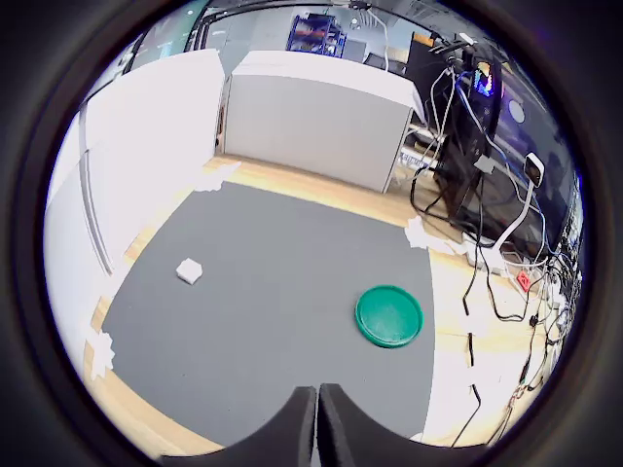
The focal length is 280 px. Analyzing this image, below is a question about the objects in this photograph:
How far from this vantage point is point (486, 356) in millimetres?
261

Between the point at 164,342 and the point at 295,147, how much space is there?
405 millimetres

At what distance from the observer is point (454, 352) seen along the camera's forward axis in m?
0.27

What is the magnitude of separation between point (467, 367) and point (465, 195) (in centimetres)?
31.3

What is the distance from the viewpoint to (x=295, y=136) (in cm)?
47.2

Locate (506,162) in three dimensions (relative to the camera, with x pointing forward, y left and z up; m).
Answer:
(0.343, -0.357, 0.146)

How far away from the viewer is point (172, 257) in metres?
0.31

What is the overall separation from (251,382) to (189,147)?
1.252 ft

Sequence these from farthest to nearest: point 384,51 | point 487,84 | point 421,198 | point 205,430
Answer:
point 384,51, point 421,198, point 487,84, point 205,430

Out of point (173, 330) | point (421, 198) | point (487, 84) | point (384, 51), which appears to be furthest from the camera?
point (384, 51)

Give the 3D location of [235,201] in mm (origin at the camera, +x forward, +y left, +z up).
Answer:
(409, 122, 61)

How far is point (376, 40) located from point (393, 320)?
17.321 feet

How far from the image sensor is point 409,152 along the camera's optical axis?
709mm

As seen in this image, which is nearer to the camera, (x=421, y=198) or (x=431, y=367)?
(x=431, y=367)

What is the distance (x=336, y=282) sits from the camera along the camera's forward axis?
1.076 ft

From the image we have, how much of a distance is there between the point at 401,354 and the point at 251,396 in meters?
0.17

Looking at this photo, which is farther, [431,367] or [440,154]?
[440,154]

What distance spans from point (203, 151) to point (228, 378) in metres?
0.41

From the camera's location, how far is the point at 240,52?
10.310 feet

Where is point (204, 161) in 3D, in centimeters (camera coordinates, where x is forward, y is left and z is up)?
(47.6, 21.3, 15.7)

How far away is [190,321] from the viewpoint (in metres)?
0.25

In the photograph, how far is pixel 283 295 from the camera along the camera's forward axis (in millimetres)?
302

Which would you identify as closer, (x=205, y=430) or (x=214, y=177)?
(x=205, y=430)
